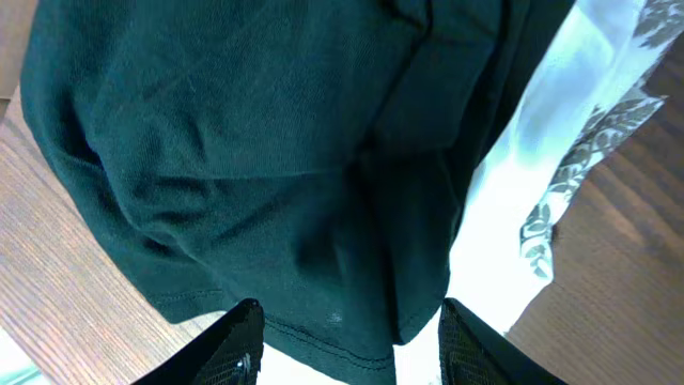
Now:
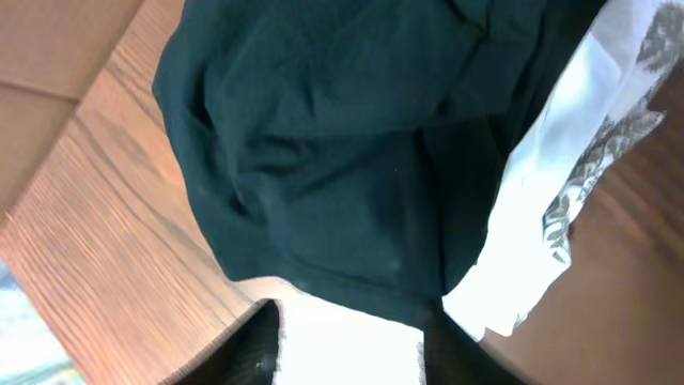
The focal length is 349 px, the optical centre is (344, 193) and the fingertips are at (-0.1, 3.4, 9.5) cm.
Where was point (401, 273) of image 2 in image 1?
[343, 330]
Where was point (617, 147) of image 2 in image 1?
[607, 142]
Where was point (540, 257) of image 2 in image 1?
[518, 272]
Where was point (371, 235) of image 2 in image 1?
[304, 285]
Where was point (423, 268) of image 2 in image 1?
[367, 329]
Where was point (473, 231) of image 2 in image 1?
[431, 276]
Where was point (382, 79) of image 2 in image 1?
[285, 106]
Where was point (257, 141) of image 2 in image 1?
[147, 185]
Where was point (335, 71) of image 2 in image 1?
[225, 96]
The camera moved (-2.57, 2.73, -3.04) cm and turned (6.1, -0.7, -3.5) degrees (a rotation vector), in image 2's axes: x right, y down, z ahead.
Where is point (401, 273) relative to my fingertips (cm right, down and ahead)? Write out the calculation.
Match in image 1: (343, 330)
Lens distortion: small
Corrected for the turn = (343, 330) rotated by (-6.1, 0.7, 3.5) degrees = (337, 375)
Disparity in y = 375 - 273 = 102 px
Pixels from centre = 375 - 193 = 182 px
Depth = (focal length * move down - pixels from centre * move ahead) / disparity = (349 * 2.73 - 182 * (-3.04)) / 102 = (952.77 - (-553.28)) / 102 = 1506.05 / 102 = 14.8 cm
Right of the camera = (x - centre x) * depth / focal length = (401 - 344) * 14.8 / 349 = 2.4 cm
Down from the camera = (y - centre y) * depth / focal length = (273 - 193) * 14.8 / 349 = 3.4 cm
From the fingertips = (right, down, depth) - fingertips = (2.4, 3.4, 14.8) - (-0.1, 3.4, 9.5) = (2.5, 0.0, 5.3) cm
Would closing now pinch that exact spot? no
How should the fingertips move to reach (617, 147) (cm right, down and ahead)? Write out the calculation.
Match in image 1: (607, 142)
Lens distortion: small
Corrected for the turn = (607, 142) rotated by (-6.1, 0.7, 3.5) degrees = (613, 195)
Disparity in y = 195 - 147 = 48 px
Pixels from centre = 195 - 193 = 2 px
Depth = (focal length * move down - pixels from centre * move ahead) / disparity = (349 * 2.73 - 2 * (-3.04)) / 48 = (952.77 - (-6.08)) / 48 = 958.85 / 48 = 20.0 cm
Right of the camera ≈ 15.9 cm
Down from the camera ≈ -2.7 cm
From the fingertips = (right, down, depth) - fingertips = (15.9, -2.7, 20.0) - (-0.1, 3.4, 9.5) = (16.0, -6.1, 10.5) cm
Would closing now pinch that exact spot? no
